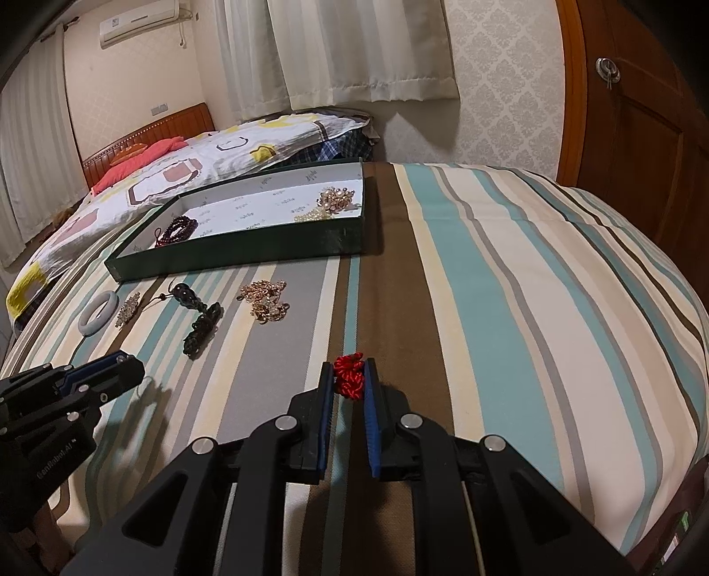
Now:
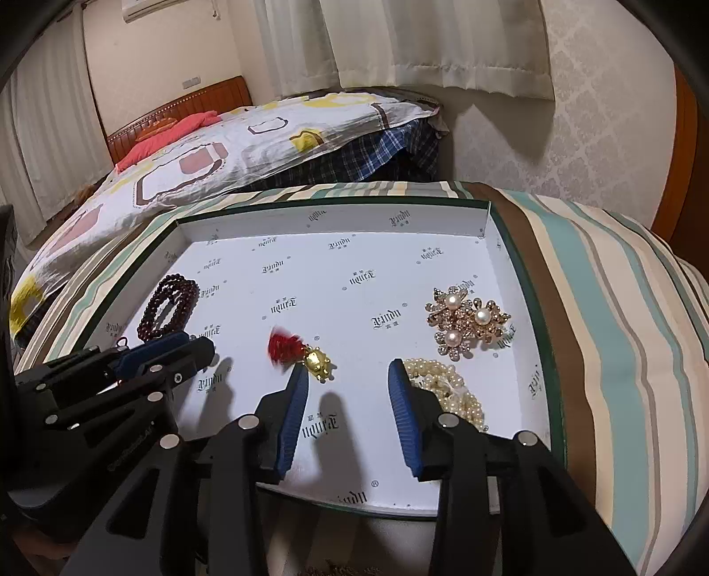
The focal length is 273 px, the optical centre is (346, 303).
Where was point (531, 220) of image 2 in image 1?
[396, 168]
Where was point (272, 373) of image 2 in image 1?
hidden
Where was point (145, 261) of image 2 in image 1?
[159, 215]
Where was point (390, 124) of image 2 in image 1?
[329, 136]
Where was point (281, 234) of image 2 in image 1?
[245, 195]
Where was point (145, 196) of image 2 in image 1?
[137, 198]
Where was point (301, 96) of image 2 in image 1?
[258, 119]
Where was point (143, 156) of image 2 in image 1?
[118, 178]
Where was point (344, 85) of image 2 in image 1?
[294, 107]
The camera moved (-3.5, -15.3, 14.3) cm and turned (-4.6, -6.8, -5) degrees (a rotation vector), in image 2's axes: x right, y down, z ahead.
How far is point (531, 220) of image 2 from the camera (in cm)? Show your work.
In image 1: (396, 168)
Lens distortion: too large to triangulate
Estimated depth ≈ 20.6 cm
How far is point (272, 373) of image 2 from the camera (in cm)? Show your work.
In image 1: hidden, so can't triangulate
Estimated depth ≈ 15.1 cm
